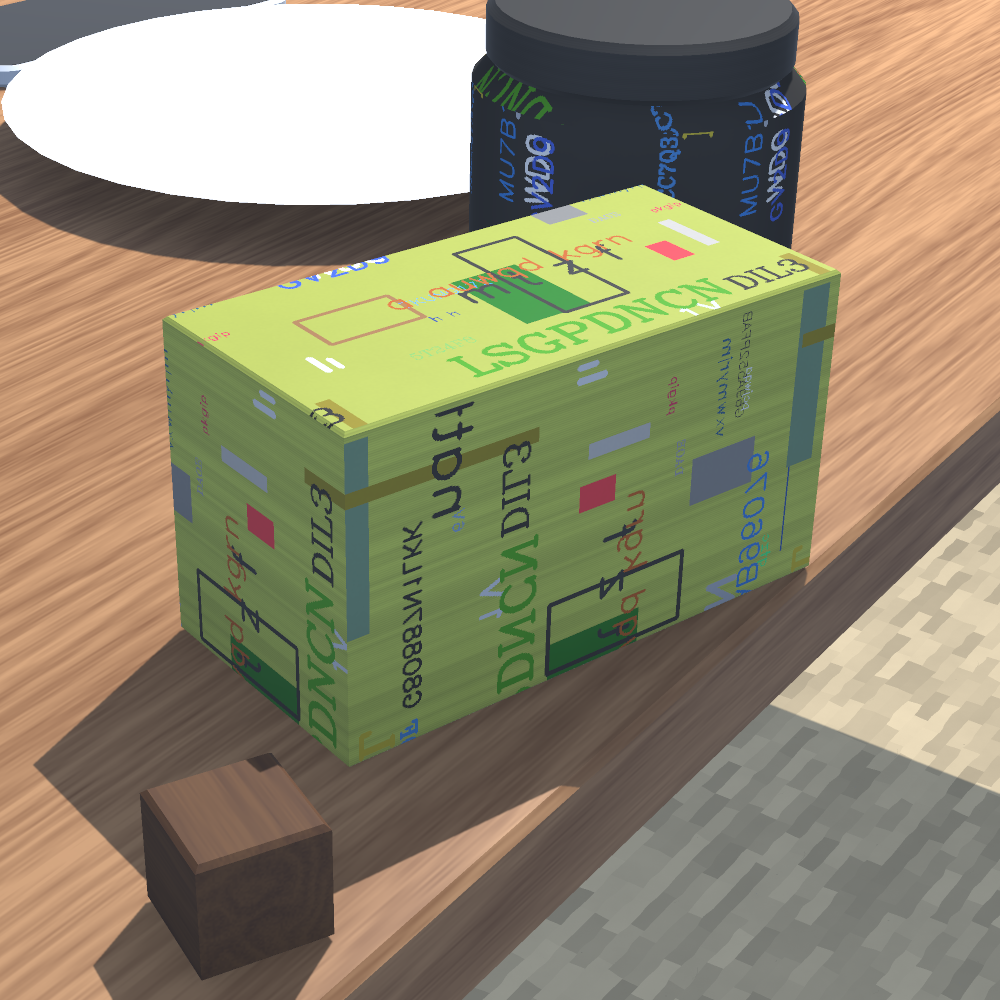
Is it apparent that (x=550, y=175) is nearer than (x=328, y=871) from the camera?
No

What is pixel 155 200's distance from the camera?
2.201 ft

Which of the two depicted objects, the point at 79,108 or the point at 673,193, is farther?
the point at 79,108

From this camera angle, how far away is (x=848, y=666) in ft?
6.07

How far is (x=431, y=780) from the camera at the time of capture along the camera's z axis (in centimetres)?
40.7

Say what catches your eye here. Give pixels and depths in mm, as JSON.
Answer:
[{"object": "cube", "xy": [238, 864], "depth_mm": 347}]

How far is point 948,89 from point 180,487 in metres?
0.45

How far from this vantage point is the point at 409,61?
0.78 metres

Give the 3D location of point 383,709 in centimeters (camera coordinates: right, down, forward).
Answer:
(-2.3, 4.1, 40.8)

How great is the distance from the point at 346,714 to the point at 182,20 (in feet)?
1.49

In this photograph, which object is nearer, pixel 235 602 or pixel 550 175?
pixel 235 602

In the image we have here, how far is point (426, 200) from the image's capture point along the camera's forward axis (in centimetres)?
67.6

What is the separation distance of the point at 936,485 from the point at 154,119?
32.8 cm

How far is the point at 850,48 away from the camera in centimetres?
83.1

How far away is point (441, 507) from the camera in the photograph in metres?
0.40

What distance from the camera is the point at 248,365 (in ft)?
1.30

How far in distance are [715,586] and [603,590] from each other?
0.04 metres

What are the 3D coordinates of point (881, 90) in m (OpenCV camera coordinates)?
(0.143, -0.154, 0.786)
